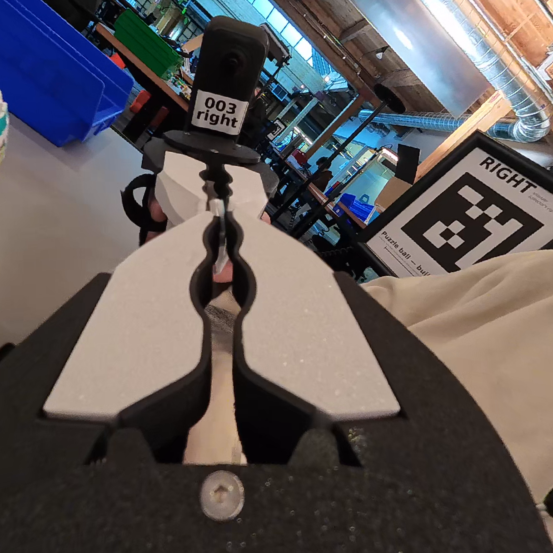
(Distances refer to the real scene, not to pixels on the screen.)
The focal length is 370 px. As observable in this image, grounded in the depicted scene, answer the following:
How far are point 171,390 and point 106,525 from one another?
0.90 inches

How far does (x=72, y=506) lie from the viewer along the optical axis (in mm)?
48

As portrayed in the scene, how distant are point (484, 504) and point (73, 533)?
5.6 cm

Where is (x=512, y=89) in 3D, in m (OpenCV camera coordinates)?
(2.175, -1.785, 3.623)

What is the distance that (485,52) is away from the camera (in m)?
3.424

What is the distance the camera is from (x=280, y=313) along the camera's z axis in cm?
8.5

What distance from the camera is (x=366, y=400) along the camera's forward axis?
7.0cm

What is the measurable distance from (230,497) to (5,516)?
2.9cm

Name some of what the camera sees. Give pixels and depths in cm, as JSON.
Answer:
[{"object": "blue bin", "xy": [3, 32], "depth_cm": 33.5}]

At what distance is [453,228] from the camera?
703 millimetres

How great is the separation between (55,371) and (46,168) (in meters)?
0.383

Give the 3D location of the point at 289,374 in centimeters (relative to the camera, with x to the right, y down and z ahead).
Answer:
(0.2, 1.8, 7.3)

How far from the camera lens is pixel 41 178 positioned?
1.104 ft

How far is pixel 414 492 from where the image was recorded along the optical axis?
0.183 ft

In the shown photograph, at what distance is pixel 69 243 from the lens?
0.301m
